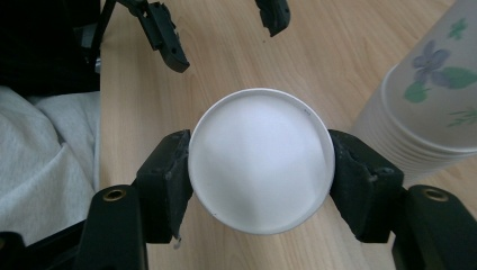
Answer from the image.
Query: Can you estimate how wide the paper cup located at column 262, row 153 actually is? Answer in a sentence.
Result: I'd estimate 5.0 cm.
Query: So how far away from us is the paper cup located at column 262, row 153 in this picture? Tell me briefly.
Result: Somewhere near 8.7 cm.
